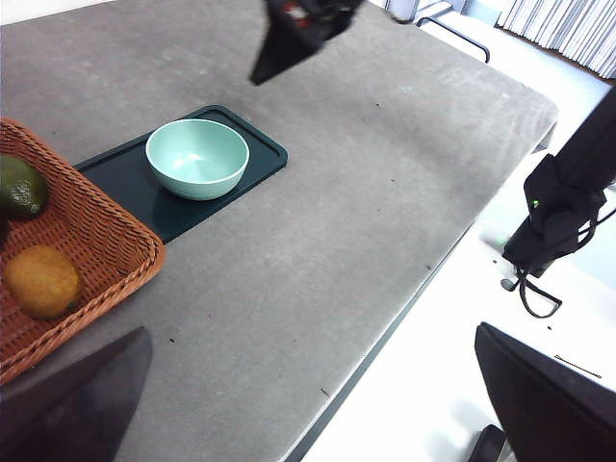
Q1. Would the centre of the photo get closer to the orange-brown fruit seen at (41, 279) if the orange-brown fruit seen at (41, 279) were nudged slightly leftward?
A1. no

Q2. Which side of centre would the wicker basket seen at (107, 242) appear on in a copy of this photo wrongly mirrored left-to-right twice, left or right?
A2. left

